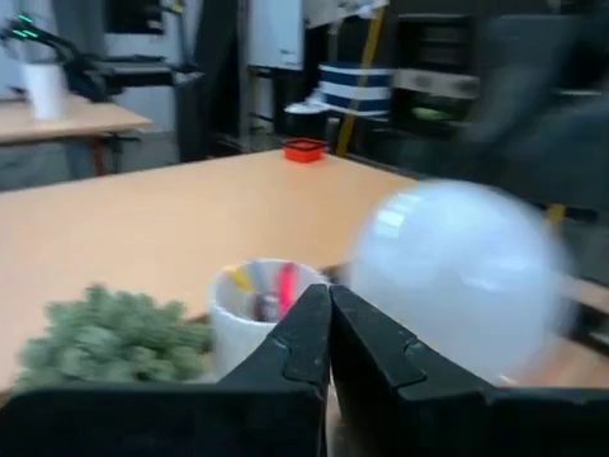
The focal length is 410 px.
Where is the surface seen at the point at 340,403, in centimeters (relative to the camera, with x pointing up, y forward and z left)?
(-3.7, 8.7, -0.8)

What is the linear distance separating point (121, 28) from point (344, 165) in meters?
2.131

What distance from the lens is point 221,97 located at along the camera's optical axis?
4.008 meters

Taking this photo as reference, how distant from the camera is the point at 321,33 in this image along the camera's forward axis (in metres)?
3.467

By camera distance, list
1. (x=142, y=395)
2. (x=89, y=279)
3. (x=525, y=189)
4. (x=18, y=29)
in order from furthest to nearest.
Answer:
(x=18, y=29) → (x=89, y=279) → (x=525, y=189) → (x=142, y=395)

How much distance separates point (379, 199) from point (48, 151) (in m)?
2.771

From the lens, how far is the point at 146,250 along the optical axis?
0.736m

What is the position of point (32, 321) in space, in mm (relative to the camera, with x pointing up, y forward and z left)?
(-126, 528, 368)

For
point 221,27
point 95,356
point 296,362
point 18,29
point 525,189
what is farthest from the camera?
point 221,27

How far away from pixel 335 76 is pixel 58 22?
2514 millimetres

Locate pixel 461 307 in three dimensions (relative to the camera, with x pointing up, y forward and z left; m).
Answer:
(-0.020, 0.103, -0.038)

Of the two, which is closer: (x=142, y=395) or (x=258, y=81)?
(x=142, y=395)

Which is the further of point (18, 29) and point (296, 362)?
point (18, 29)

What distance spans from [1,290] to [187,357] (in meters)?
0.437

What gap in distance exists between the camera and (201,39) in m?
3.785

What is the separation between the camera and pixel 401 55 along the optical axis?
7.93 inches

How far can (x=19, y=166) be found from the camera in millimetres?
2800

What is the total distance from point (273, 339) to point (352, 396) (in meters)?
0.020

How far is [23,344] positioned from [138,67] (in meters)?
2.753

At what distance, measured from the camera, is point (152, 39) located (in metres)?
2.913

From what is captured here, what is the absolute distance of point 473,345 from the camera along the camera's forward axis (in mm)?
103

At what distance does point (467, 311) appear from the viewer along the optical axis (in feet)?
0.338

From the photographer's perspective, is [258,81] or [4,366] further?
[258,81]
